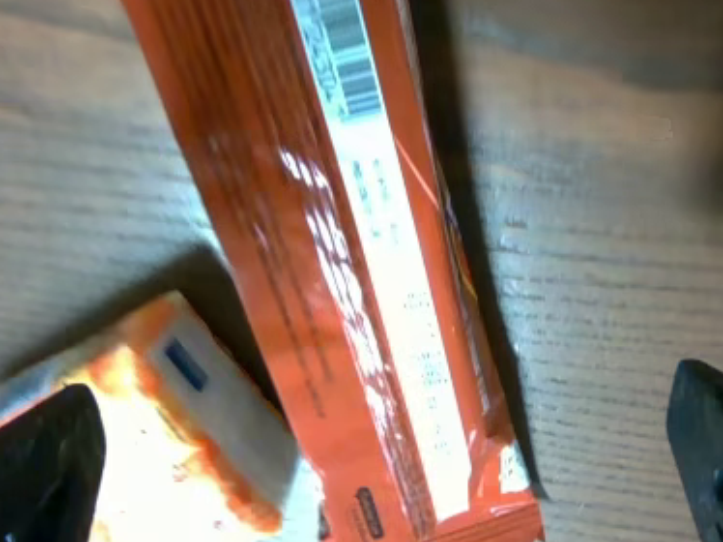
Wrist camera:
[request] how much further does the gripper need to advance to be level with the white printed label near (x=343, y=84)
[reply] Roughly 2.2 cm.
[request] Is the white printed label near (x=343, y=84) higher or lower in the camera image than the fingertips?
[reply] Higher.
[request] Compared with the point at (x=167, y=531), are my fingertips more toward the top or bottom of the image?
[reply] Top.
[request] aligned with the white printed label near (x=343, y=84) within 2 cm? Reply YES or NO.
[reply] NO.
